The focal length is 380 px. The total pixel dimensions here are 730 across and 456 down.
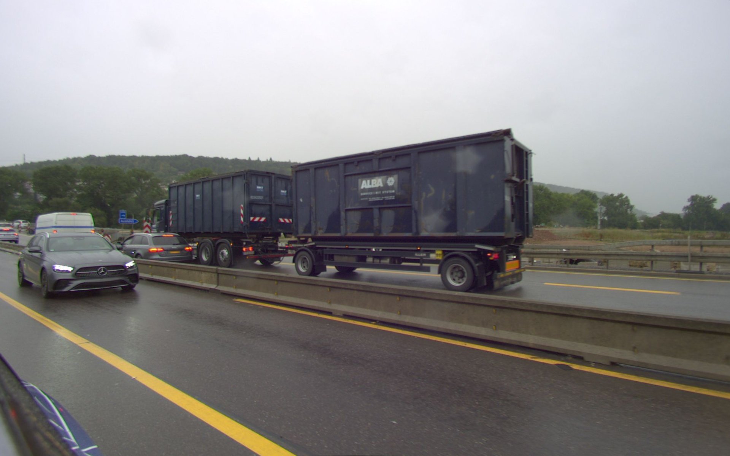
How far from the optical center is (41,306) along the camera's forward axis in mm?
7602

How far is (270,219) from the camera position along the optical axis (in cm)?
1434

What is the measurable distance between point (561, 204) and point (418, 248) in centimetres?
351

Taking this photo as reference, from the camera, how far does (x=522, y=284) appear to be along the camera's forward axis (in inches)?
321

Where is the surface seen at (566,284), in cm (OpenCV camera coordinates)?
(560, 152, 1025)

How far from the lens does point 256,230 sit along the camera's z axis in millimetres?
14173

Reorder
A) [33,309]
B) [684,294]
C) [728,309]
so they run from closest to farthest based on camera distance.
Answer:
[728,309] < [33,309] < [684,294]

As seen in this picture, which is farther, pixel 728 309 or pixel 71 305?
pixel 71 305

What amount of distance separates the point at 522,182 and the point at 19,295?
38.5 ft

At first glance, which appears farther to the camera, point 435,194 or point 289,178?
point 289,178

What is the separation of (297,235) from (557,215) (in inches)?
400

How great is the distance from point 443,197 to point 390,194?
1645mm

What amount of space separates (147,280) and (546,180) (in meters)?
11.4

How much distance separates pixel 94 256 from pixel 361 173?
23.7 feet

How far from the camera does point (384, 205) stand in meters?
10.4

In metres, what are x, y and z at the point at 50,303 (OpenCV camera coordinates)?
(-6.43, 1.56, 7.91)

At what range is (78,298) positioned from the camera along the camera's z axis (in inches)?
340

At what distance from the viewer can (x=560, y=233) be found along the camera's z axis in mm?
7860

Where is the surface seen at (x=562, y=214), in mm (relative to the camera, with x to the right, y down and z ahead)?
(4205, -238, 7831)

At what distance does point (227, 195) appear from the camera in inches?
606

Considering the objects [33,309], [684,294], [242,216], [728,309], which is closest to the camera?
[728,309]

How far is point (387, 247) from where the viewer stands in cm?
1059

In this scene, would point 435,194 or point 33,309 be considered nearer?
point 33,309
